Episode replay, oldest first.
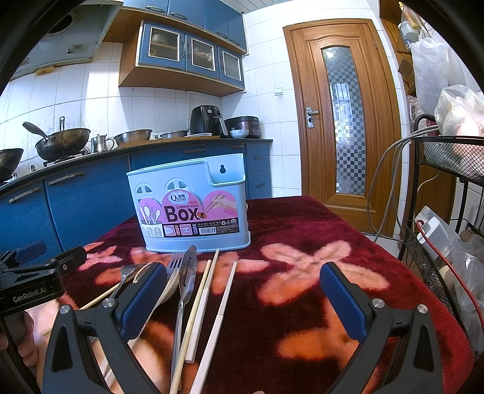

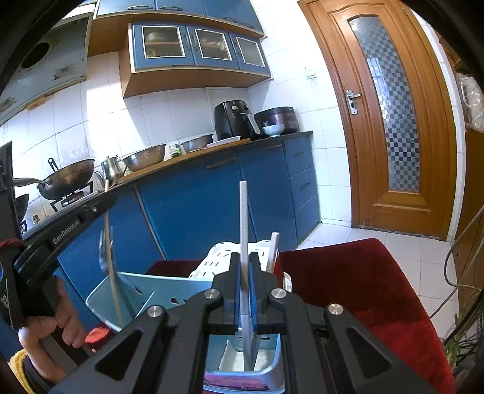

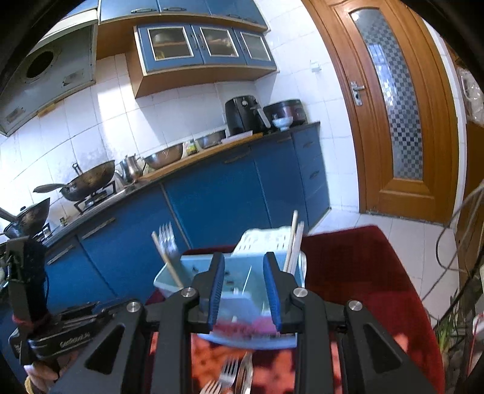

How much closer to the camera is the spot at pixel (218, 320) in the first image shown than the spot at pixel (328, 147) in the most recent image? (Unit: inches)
47.1 in
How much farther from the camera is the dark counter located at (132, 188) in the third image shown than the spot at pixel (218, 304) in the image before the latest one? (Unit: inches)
20.2 in
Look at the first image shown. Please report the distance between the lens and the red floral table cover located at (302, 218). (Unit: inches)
15.1 in
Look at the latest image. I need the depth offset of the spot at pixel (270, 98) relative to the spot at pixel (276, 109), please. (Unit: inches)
10.1 in
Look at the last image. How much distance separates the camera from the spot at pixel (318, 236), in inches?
17.1 in
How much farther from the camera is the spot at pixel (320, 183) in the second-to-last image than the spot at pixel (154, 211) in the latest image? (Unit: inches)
30.9 in
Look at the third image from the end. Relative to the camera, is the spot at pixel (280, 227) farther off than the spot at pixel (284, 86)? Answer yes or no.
No
